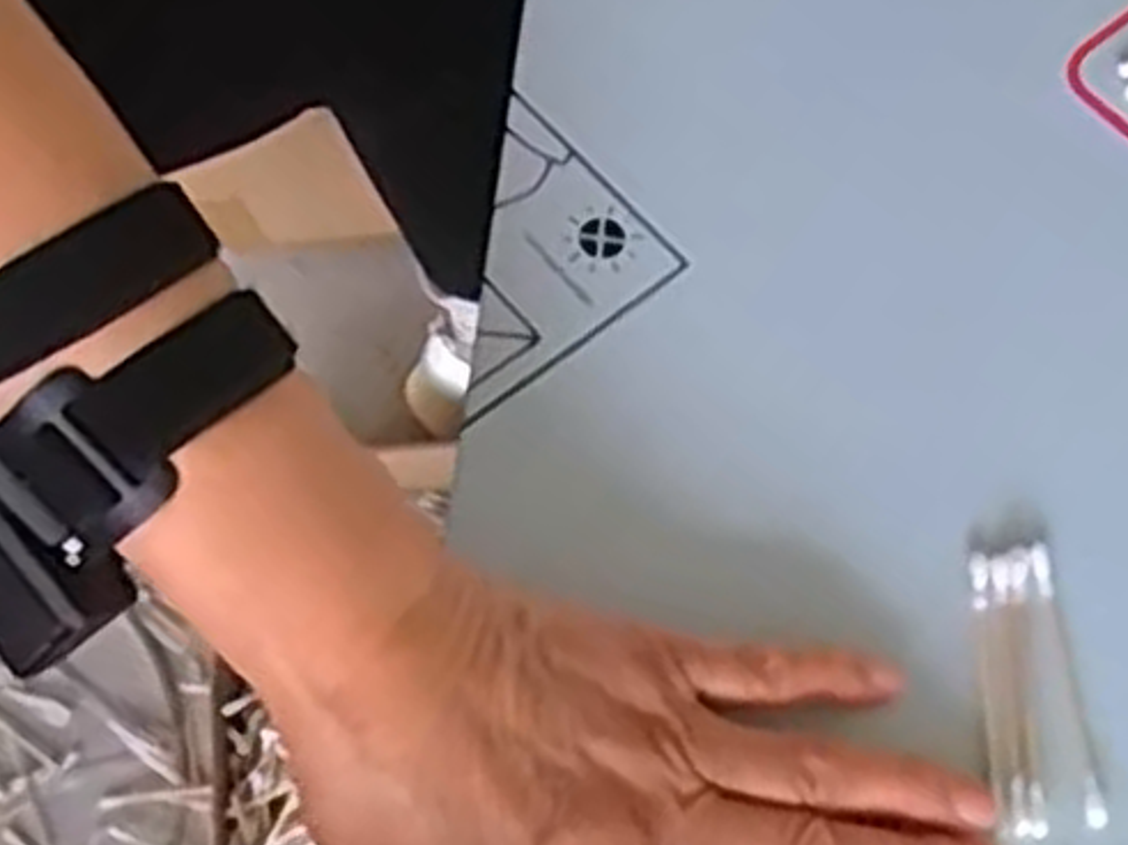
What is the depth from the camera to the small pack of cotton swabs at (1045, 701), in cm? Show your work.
Edge pixels: (988, 529), (1057, 831)
True size parallel to the image plane ≈ 8.0 cm
Size in the image = √((1057 − 988)² + (831 − 529)²) = 310 px
Focal length ≈ 1500 px
Depth = focal length × true size / size in the image = 1500 × 8.0 / 310 = 38.7 cm
